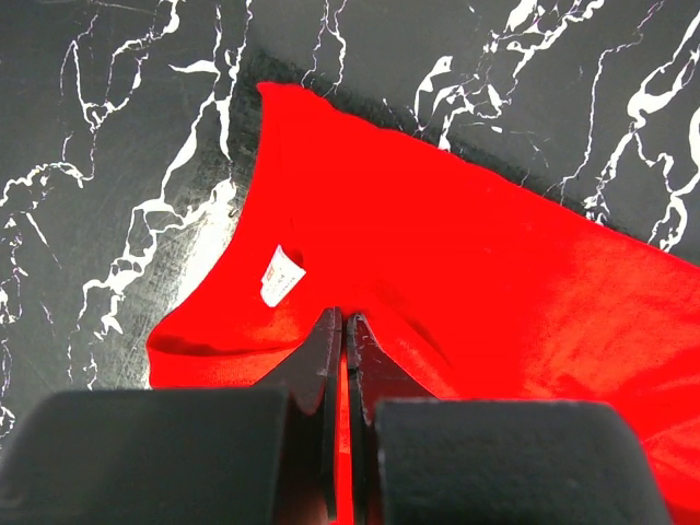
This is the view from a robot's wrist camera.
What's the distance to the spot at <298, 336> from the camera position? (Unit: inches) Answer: 9.5 in.
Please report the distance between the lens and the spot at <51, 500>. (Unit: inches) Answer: 1.1 in.
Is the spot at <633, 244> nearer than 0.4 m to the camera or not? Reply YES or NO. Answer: YES.
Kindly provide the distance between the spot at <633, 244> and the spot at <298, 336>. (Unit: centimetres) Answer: 20.2 cm.
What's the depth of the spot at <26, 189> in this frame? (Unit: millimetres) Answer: 216 mm.
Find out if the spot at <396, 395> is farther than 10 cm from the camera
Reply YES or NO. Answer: NO.
